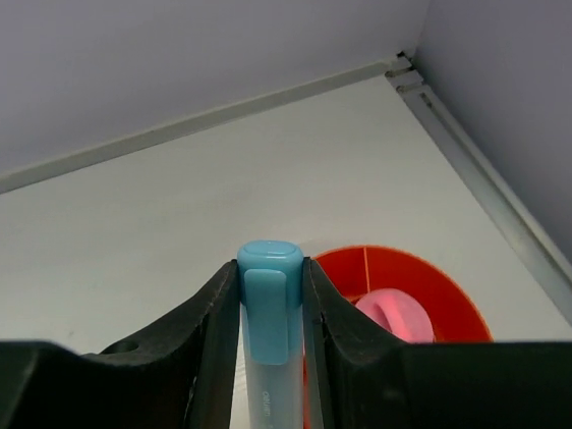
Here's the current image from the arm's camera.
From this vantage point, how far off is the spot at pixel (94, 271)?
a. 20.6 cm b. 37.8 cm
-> b
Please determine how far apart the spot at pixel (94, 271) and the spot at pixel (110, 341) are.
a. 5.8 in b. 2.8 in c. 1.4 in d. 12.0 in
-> b
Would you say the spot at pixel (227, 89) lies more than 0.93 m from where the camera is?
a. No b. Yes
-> a
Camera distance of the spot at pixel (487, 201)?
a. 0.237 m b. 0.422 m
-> b
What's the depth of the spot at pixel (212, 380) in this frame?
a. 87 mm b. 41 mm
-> a
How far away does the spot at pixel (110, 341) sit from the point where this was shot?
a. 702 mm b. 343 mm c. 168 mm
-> b
